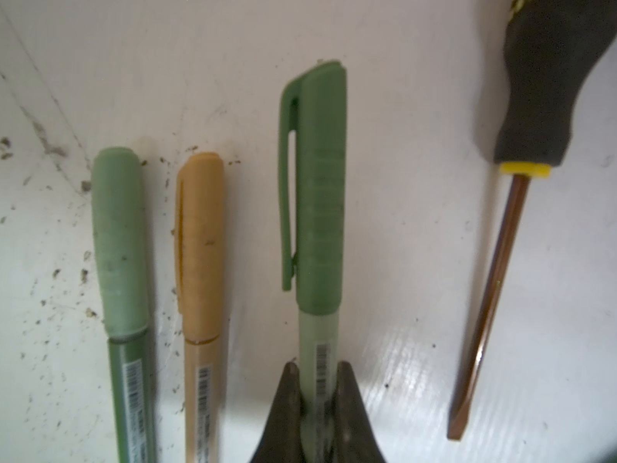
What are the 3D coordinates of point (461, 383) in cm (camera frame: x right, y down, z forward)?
(5.9, 5.4, 9.7)

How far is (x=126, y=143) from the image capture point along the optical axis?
0.304 ft

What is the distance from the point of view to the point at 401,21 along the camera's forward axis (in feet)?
0.28

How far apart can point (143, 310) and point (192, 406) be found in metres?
0.04

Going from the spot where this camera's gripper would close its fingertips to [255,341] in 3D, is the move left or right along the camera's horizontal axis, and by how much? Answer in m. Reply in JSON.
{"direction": "left", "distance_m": 0.023}

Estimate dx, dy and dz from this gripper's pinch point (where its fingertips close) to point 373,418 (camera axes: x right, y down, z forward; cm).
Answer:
(2.3, 1.8, 0.7)

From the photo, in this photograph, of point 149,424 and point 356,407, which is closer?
point 356,407

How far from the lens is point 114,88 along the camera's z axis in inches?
3.58

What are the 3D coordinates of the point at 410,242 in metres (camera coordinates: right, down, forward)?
(0.037, 0.004, 0.092)

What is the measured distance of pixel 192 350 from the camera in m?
0.09

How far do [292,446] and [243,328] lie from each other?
43 millimetres

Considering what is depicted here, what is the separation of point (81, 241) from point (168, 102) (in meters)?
0.06

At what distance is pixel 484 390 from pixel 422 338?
32 mm

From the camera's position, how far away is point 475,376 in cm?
9.4

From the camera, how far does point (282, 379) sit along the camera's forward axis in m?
0.08

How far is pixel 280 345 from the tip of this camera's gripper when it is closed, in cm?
1.8

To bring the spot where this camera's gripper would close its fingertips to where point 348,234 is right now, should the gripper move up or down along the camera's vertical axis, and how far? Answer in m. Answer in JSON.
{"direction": "up", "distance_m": 0.050}

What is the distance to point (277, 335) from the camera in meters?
0.10

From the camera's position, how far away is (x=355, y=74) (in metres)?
0.09

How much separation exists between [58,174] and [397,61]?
0.405 feet

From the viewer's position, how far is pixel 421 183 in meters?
0.09

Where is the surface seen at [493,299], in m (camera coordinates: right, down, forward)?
(0.064, 0.022, 0.087)

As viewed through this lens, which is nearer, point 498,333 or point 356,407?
point 356,407

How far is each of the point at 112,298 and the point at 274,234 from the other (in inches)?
2.20

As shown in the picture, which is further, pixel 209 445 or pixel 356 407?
pixel 209 445
